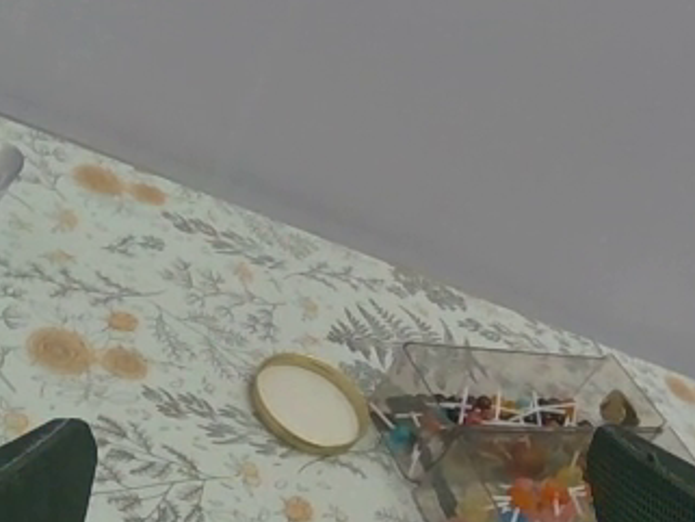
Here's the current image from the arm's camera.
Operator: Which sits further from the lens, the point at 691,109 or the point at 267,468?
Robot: The point at 691,109 is further.
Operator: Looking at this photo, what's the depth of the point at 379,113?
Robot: 73.7 cm.
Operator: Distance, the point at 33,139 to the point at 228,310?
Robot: Straight line: 21.7 cm.
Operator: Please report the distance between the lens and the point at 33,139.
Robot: Looks like 68.2 cm.
